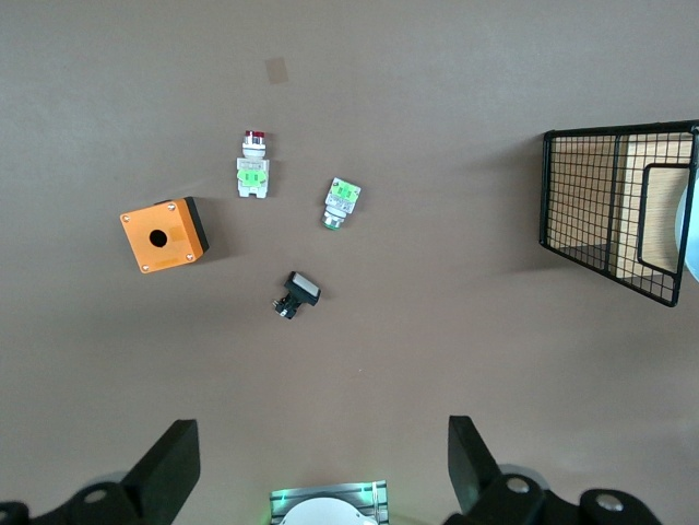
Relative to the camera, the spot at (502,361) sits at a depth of 66 centimetres.
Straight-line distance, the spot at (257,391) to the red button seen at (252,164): 34 centimetres.
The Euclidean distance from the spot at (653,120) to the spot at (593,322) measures 29 centimetres.
